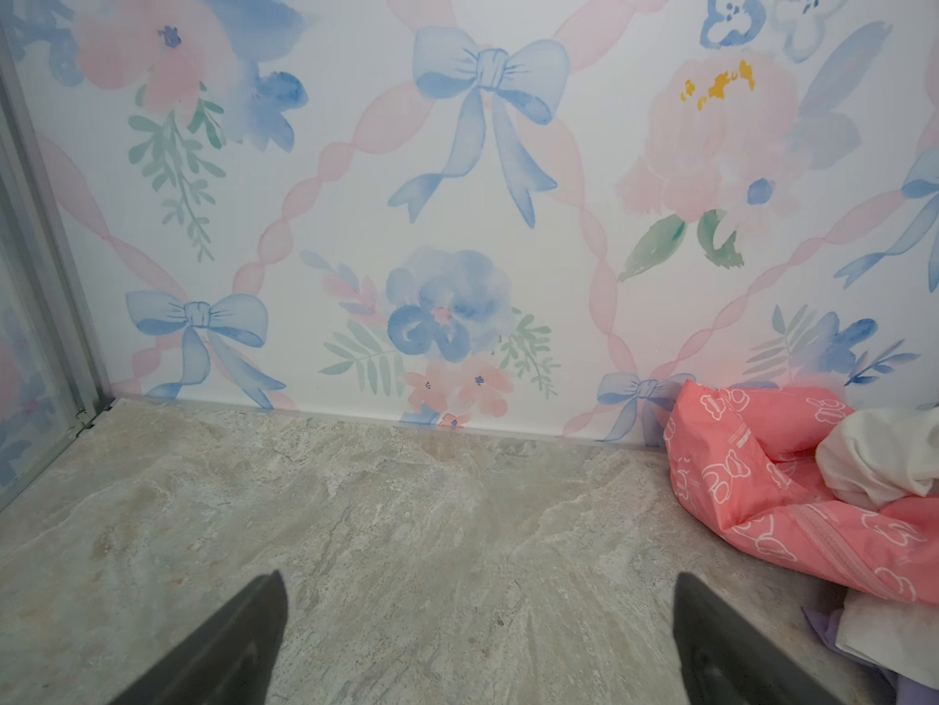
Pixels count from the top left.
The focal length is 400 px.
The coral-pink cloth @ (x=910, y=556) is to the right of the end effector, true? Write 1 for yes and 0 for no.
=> 1
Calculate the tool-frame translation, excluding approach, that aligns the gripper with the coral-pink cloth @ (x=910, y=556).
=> You'd move 34.9 cm right and 18.0 cm down.
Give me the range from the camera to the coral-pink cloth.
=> Estimated at 31.7 cm.
